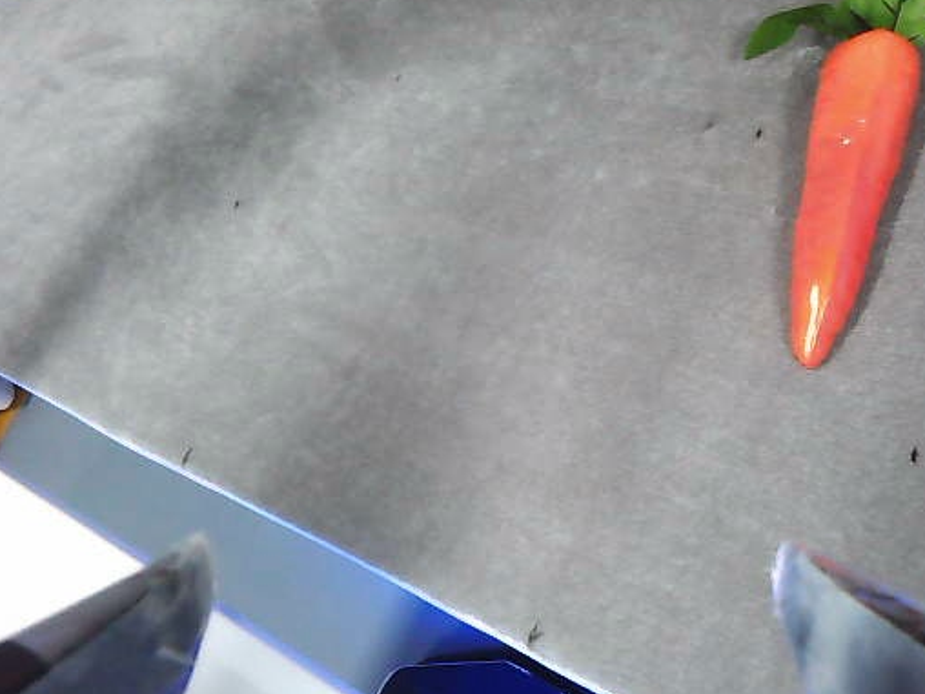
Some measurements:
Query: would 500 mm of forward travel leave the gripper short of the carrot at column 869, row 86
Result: no
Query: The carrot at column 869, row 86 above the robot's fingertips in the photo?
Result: Yes.
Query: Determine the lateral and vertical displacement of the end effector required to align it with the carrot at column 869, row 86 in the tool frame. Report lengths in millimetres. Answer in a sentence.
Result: Shift it 148 mm to the right and 73 mm up.
